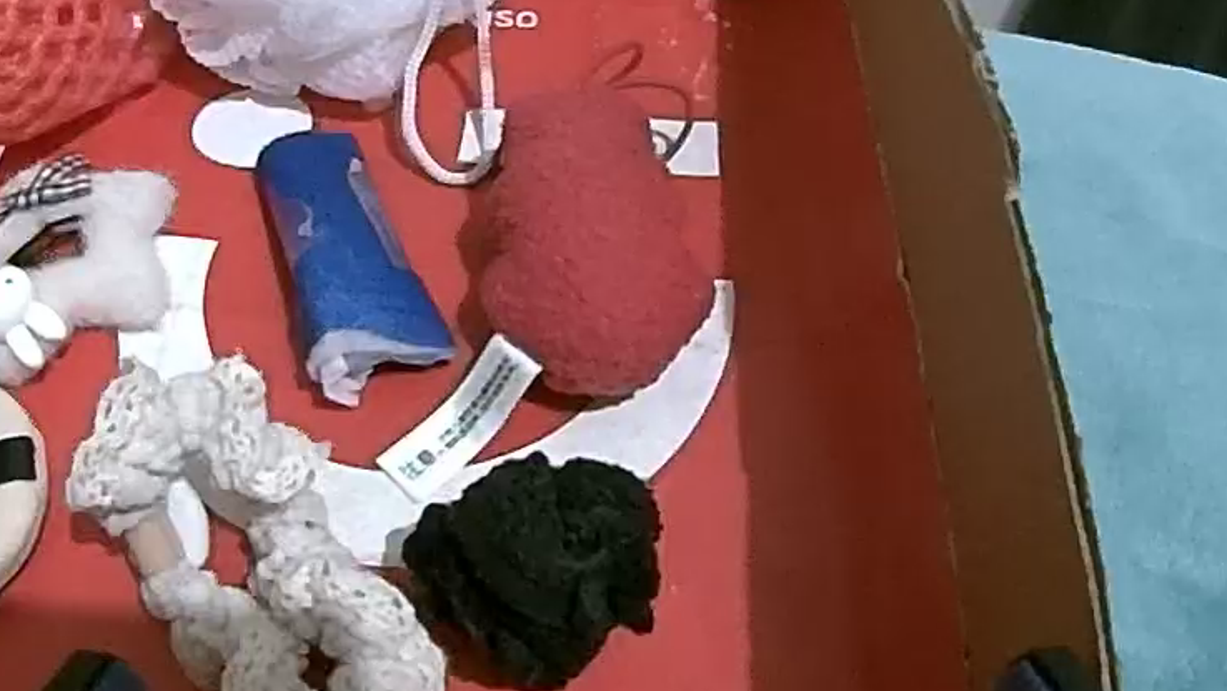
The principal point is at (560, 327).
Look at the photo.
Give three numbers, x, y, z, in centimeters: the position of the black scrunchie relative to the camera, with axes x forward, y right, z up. (14.8, -0.5, -2.8)
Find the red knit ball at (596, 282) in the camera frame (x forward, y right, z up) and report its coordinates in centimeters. (19.2, 0.6, 1.6)
